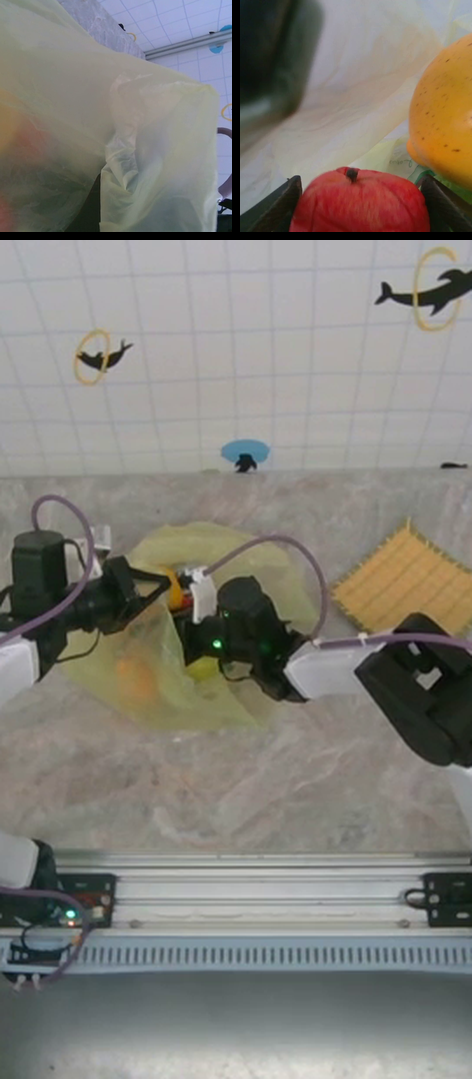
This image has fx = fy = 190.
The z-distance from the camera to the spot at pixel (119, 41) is 0.592m.
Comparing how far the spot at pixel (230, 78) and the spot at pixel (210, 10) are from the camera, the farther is the spot at pixel (230, 78).
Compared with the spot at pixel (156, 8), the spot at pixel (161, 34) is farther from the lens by 0.148m.
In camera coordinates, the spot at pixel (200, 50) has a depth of 0.786m.
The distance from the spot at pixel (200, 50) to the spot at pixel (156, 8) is 0.303m.
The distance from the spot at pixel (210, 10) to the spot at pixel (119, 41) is 0.304m.
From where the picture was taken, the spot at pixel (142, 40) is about 0.763m away.
